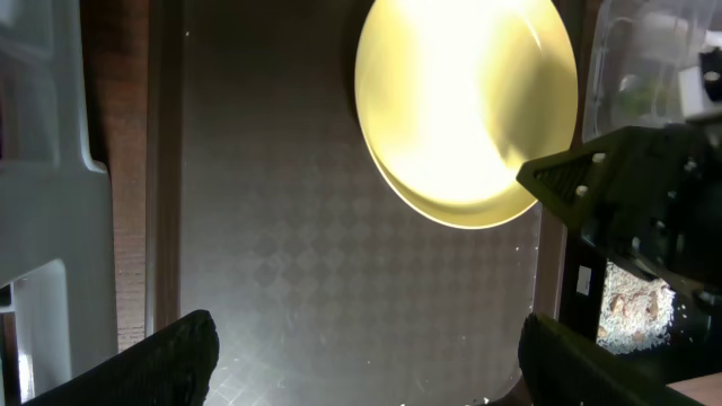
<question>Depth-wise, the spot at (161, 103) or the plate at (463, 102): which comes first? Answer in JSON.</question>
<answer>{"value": "spot at (161, 103)"}</answer>
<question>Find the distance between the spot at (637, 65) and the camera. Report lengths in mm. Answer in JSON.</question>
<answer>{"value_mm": 291}</answer>
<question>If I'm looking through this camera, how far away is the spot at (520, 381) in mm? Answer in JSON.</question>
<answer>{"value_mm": 315}</answer>
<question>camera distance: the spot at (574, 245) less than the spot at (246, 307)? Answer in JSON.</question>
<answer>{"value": false}</answer>
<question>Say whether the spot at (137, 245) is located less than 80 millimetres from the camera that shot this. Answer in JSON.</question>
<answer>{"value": false}</answer>
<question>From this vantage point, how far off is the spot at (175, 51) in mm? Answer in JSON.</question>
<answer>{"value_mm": 194}</answer>
